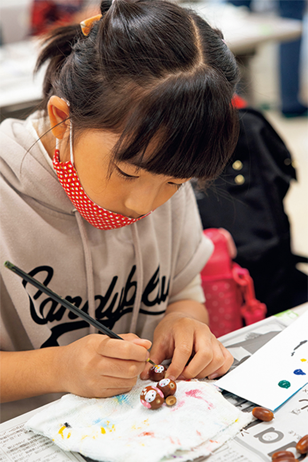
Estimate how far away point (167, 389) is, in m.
0.63
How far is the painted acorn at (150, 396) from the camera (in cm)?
60.3
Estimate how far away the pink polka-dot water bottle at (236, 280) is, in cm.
120.9
